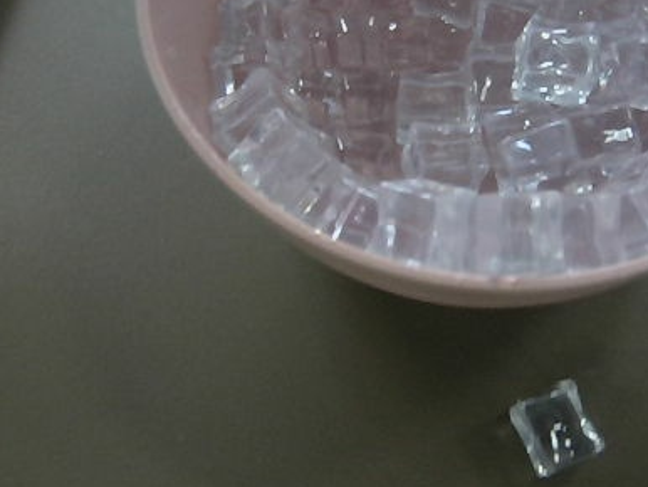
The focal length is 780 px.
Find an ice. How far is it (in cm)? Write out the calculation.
Position in the image: (559, 437)
Edges: (541, 396), (574, 466)
Size in pixels = √((574 − 541)² + (466 − 396)²) = 77 px
True size ≈ 2.3 cm
Depth = focal length × true size ÷ size in pixels = 780 × 2.3 ÷ 77 = 23.3 cm
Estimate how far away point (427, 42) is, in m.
0.265
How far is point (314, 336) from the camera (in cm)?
26.2
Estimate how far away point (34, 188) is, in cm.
28.9
